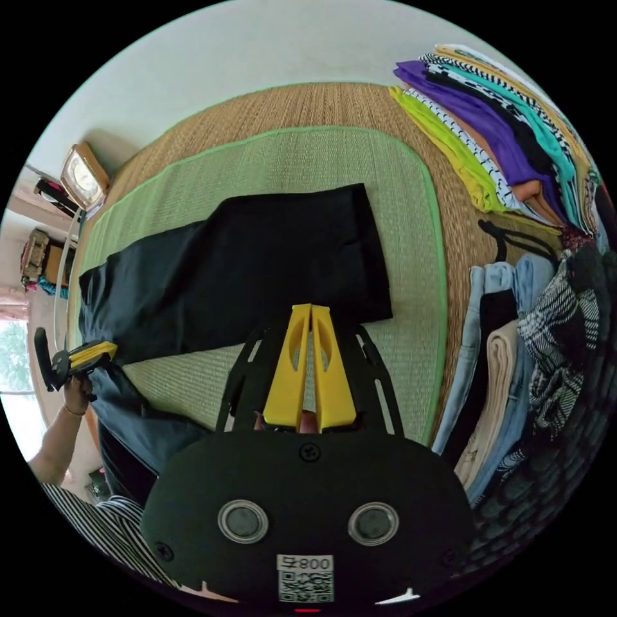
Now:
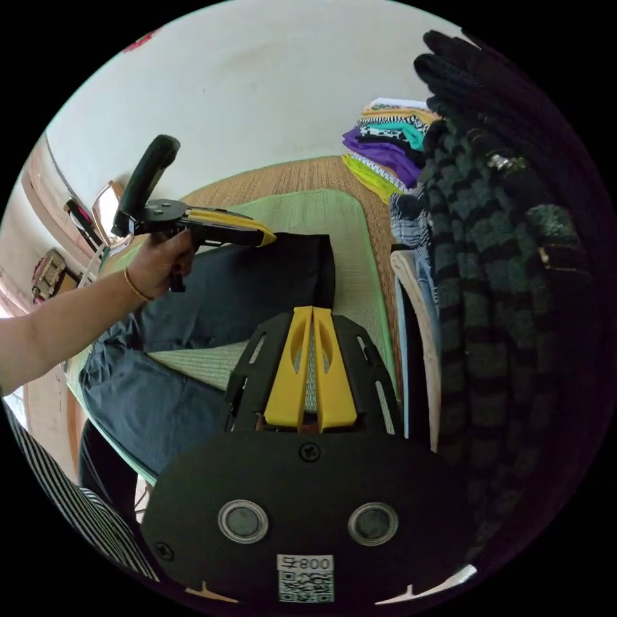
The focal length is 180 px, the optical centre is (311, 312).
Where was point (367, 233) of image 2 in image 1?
[439, 226]
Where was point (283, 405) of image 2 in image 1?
on the gripper
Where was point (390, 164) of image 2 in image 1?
[486, 132]
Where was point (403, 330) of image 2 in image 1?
[454, 394]
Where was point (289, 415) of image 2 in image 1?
on the gripper
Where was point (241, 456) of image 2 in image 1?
on the gripper
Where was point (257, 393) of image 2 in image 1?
on the gripper
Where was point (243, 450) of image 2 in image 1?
on the gripper
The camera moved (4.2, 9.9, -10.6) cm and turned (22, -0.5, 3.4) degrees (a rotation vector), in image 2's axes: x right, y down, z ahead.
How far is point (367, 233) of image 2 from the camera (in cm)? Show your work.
Match in image 1: (439, 226)
Lens distortion: too large to triangulate
Depth by eye ≈ 28.8 cm
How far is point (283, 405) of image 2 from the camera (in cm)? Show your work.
Match in image 1: it moves with the camera, so can't triangulate
Depth by eye ≈ 6.2 cm
